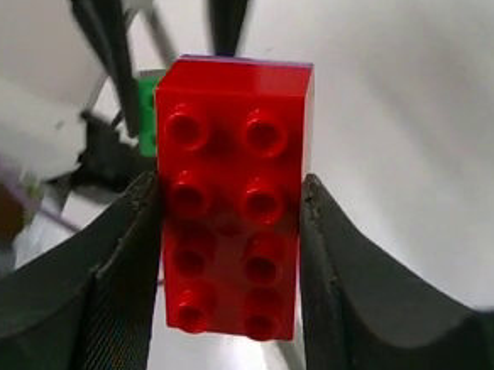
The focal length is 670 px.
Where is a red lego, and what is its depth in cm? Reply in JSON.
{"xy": [232, 119], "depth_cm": 13.6}
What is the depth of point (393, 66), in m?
0.51
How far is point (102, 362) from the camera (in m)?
0.09
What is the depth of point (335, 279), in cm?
8.7
